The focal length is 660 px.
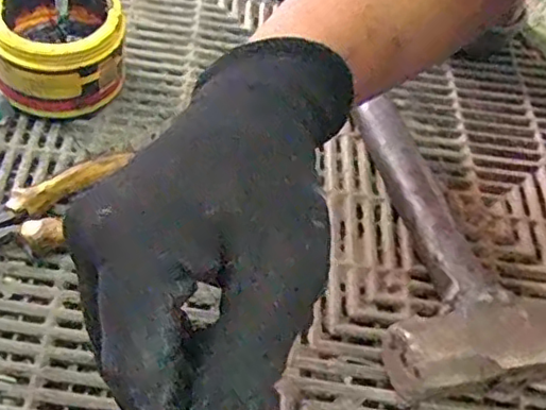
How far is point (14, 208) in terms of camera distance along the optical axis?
1.347ft

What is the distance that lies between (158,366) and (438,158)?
381 millimetres

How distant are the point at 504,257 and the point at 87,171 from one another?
29.3cm

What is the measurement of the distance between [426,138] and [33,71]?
0.307 meters

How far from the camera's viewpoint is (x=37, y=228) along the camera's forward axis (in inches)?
15.85

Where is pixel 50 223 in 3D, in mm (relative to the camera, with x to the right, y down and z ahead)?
(-143, 12, 407)

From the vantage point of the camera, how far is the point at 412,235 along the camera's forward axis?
1.594 ft

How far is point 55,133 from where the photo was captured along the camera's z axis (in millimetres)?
476

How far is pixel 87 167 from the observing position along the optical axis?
17.37 inches

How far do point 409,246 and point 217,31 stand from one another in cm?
25.4

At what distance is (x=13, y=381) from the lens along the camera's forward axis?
36.7cm

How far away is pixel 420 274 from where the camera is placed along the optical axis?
0.471 metres

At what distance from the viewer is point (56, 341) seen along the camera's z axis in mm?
388

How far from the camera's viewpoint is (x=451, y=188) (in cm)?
52.1

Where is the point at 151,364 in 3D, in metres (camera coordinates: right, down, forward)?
(-0.038, 0.050, 0.202)

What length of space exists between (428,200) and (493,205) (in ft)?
0.267

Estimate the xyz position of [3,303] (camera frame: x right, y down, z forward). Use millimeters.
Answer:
(-169, 62, 394)
